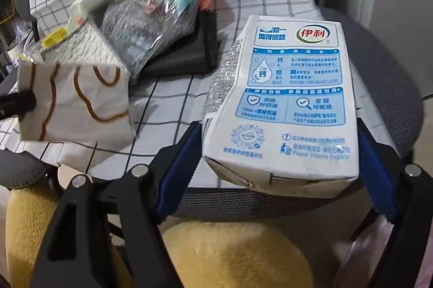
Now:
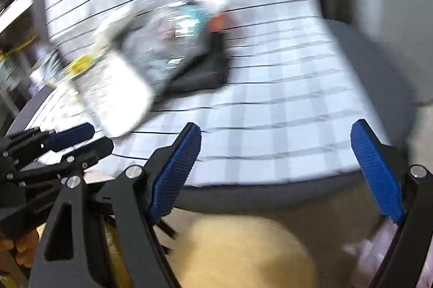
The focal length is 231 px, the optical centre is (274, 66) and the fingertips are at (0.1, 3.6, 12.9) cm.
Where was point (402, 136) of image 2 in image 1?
[408, 137]
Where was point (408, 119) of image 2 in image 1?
[414, 120]
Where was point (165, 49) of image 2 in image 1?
[148, 25]
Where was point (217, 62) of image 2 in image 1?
[203, 45]
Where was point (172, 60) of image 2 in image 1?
[154, 38]
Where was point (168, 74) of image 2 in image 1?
[147, 55]
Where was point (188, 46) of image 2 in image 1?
[173, 23]
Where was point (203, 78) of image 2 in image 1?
[186, 61]
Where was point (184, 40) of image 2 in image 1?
[169, 16]
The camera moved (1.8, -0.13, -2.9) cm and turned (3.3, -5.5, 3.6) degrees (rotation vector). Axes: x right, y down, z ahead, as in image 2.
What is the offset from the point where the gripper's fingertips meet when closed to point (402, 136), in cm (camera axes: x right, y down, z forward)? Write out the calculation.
In image 1: (408, 137)
Lens distortion: large, but it mostly cancels out here
Corrected for the turn = (408, 137) rotated by (-3.3, 5.5, -3.6) degrees = (448, 147)
Shift in x = 448 - 402 = 46 px
Pixels from centre = 448 - 274 = 174 px
Depth = (focal length · move right - pixels from centre · move ahead) / shift = (231 · 1.8 - 174 · (-2.9)) / 46 = (415.8 - (-504.6)) / 46 = 920.4 / 46 = 20.0 cm
Right of the camera ≈ 12.9 cm
Down from the camera ≈ 7.1 cm
From the fingertips = (right, down, depth) - fingertips = (12.9, 7.1, 20.0) - (0.1, 3.6, 12.9) = (12.8, 3.5, 7.1) cm
Between the fingers? no
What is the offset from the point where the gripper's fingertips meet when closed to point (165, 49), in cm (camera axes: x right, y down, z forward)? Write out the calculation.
In image 1: (148, 25)
Lens distortion: too large to triangulate
Depth ≈ 29.6 cm
Right of the camera ≈ -15.2 cm
Down from the camera ≈ -2.5 cm
From the fingertips = (right, down, depth) - fingertips = (-15.2, -2.5, 29.6) - (0.1, 3.6, 12.9) = (-15.3, -6.1, 16.7) cm
Between the fingers? no
